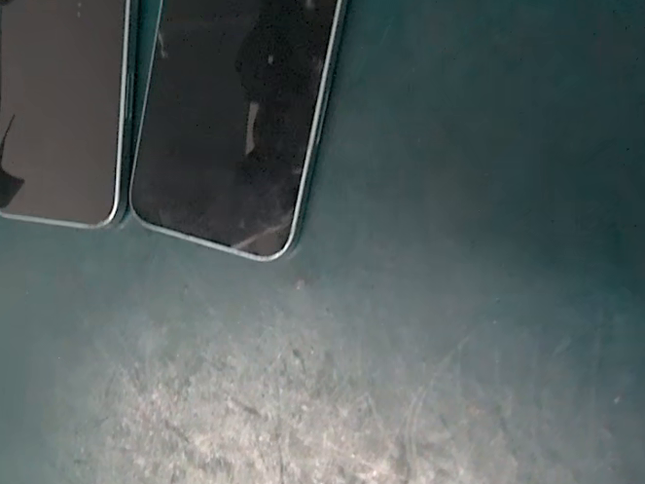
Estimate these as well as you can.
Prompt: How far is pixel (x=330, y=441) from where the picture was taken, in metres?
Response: 0.239

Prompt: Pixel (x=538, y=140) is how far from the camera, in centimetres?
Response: 21.8

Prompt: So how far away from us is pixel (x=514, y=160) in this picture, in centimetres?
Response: 22.0

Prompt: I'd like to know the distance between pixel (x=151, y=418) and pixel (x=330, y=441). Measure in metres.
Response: 0.074

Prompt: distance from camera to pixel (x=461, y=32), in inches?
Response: 8.8

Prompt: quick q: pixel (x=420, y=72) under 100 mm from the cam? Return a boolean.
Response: false

